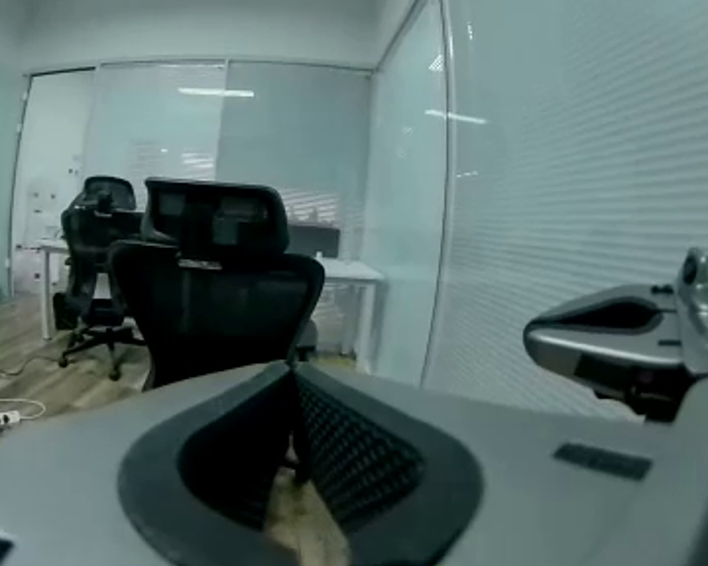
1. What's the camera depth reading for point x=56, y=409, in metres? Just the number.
1.04
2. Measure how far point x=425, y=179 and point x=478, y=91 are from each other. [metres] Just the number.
0.52
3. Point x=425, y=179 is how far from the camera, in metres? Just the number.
1.43
